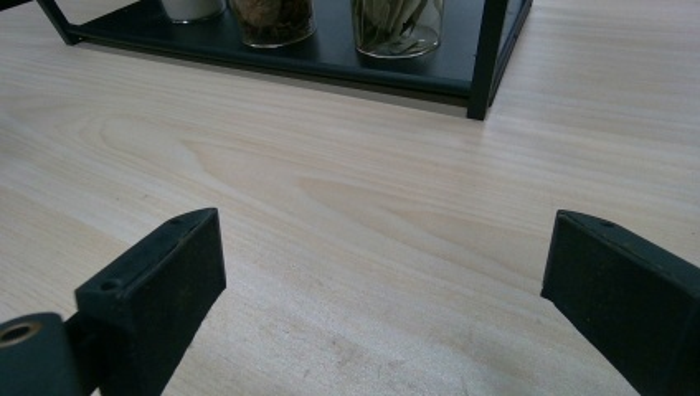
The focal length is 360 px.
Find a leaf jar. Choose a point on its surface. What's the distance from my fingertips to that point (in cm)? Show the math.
Where the fingertips would meet: pixel (377, 219), depth: about 11.2 cm
Leaf jar: pixel (397, 25), depth: about 23.3 cm
Ahead = object depth - fingertip depth = 23.3 - 11.2 = 12.1 cm
Right of the fingertips: about 2.2 cm
Down from the fingertips: about -11.9 cm
Distance = sqrt(ahead^2 + right^2 + down^2) = sqrt(12.1^2 + 2.2^2 + (-11.9)^2) = 17.1 cm
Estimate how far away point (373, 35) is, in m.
0.24
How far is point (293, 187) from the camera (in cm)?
17.9
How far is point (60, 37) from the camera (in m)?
0.37
